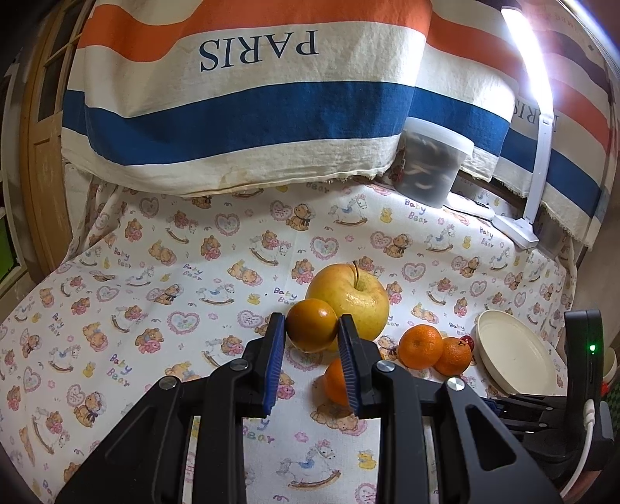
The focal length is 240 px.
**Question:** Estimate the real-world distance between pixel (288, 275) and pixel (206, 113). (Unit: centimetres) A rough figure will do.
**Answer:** Roughly 22cm in a straight line.

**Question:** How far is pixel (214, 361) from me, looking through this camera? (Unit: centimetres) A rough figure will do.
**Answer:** About 19cm.

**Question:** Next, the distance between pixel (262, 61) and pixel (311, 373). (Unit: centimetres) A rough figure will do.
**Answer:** I get 31cm.

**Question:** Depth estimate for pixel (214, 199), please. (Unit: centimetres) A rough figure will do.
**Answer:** Roughly 29cm from the viewpoint.

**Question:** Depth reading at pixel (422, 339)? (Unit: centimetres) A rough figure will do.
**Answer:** Around 21cm.

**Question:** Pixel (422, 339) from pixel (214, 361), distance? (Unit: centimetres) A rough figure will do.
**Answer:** About 20cm apart.

